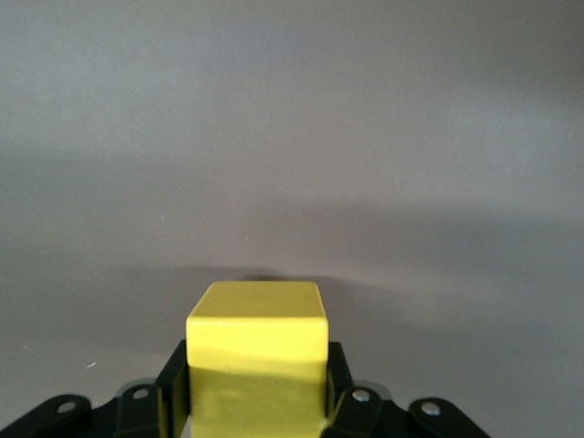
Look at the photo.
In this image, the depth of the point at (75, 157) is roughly 7.7 in.
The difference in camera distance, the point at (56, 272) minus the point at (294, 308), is 2.4 in.
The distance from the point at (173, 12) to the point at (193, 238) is 4.5 in.
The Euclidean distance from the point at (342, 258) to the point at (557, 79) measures 5.5 in.
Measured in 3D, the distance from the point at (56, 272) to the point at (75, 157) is 2.6 in.
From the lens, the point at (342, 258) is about 8.1 in away.
